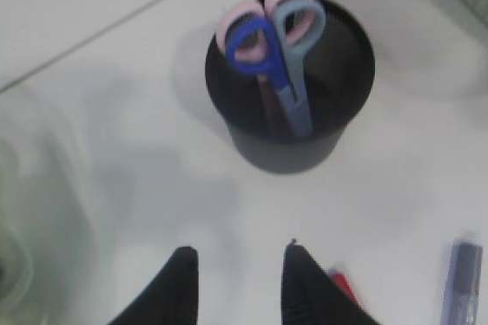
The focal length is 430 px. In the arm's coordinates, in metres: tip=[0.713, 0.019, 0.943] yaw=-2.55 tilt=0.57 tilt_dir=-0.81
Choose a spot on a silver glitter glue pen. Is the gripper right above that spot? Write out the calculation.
Silver glitter glue pen: pixel (464, 302)
Going straight down, the gripper lands at: (264, 259)
Gap right in the image ≈ 0.123 m
Gap up in the image ≈ -0.023 m
Image right, in the arm's axes = (cos(yaw), sin(yaw)) = (cos(-2.55), sin(-2.55)) = (-0.830, -0.558)
Image up, in the arm's axes = (-sin(yaw), cos(yaw)) = (0.558, -0.830)
Move = gap right × image right + gap up × image up = 0.123 × (-0.830, -0.558) + (-0.023) × (0.558, -0.830) = (-0.115, -0.050) m
New position = tip + move = (0.713, 0.019) + (-0.115, -0.050) = (0.598, -0.031) m
Length of the move = √((-0.115)² + (-0.050)²) = 0.125 m
Lined up (within 0.02 m)? 0.125 ≥ 0.02, so no
